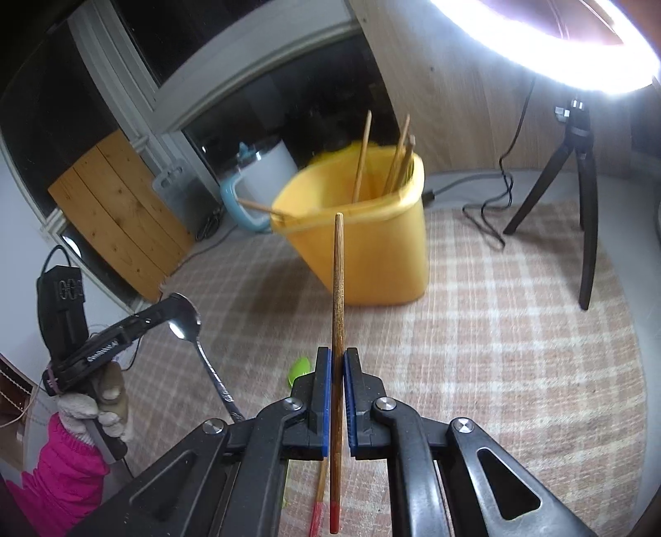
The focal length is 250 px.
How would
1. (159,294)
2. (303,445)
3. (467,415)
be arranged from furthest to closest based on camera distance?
(159,294), (467,415), (303,445)

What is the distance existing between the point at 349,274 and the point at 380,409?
7.22 inches

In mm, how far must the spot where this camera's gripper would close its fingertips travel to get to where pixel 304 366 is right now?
154

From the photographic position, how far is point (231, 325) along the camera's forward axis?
374 millimetres

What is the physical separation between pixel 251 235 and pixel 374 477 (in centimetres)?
50.8

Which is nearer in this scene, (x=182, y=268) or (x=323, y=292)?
(x=323, y=292)

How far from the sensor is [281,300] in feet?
1.196

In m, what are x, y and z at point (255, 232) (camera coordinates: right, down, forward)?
(-0.174, -0.121, 0.540)

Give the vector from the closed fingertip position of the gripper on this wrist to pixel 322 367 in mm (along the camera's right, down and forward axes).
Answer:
(-6, -3, -27)

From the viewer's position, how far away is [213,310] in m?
0.420

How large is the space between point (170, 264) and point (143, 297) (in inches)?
4.75

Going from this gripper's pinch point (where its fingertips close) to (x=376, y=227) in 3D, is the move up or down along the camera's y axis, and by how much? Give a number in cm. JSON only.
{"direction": "up", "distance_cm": 8.2}

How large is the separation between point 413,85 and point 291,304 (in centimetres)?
42.0

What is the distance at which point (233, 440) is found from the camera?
64 millimetres

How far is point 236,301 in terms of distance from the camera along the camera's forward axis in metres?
0.407

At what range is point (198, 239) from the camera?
67.4 cm

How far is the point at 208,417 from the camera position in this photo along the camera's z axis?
0.916 feet

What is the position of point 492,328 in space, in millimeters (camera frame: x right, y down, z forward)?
(162, 42, 219)

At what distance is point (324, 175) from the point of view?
27.2cm

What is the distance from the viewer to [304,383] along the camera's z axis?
0.095m

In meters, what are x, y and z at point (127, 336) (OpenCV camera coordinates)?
(-0.180, 0.044, 0.166)

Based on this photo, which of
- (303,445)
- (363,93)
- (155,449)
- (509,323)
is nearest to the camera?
(303,445)

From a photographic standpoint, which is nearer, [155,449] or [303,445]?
[303,445]

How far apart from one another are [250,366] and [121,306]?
47.7 centimetres

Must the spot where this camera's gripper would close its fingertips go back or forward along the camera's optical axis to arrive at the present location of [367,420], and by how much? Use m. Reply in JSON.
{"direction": "back", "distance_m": 0.054}

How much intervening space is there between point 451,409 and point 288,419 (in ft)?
0.596

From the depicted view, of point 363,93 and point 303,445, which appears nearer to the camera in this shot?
point 303,445
